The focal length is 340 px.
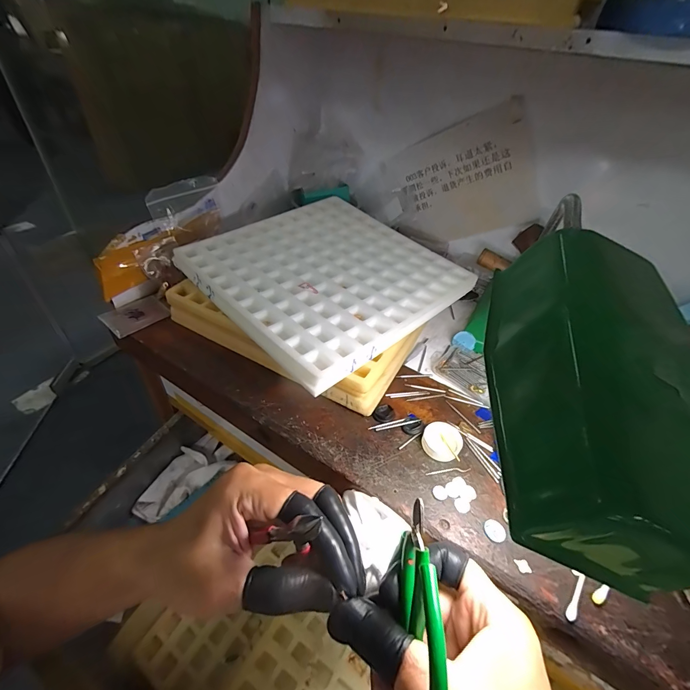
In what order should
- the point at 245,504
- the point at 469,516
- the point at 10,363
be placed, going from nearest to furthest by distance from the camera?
1. the point at 245,504
2. the point at 469,516
3. the point at 10,363

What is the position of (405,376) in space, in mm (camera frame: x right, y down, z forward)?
(64, 33, 357)

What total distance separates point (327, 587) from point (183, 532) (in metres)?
0.09

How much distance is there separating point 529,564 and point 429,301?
0.24 metres

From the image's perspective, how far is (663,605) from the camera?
0.22m

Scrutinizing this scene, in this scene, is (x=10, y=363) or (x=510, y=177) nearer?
(x=510, y=177)

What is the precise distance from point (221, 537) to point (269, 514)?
0.03 meters

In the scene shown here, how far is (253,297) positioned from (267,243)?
0.11 m

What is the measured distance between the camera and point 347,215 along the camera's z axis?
1.626ft

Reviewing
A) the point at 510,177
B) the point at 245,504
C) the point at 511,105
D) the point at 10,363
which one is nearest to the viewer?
the point at 245,504

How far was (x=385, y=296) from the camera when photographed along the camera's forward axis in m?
0.37

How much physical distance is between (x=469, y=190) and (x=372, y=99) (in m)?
0.20

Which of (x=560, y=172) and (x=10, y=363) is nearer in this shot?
(x=560, y=172)

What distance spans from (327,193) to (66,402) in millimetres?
1502

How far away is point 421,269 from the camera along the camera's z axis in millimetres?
416

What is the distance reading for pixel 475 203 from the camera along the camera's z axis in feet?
1.61

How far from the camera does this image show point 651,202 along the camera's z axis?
1.327 ft

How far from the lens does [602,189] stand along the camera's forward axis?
423mm

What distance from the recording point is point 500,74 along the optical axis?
395mm

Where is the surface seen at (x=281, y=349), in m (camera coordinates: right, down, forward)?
(-0.055, 0.004, 0.291)

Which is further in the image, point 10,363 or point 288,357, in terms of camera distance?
point 10,363

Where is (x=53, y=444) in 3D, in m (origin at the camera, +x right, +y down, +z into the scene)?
(-1.164, 0.397, 1.351)

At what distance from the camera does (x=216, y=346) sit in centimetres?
36.7
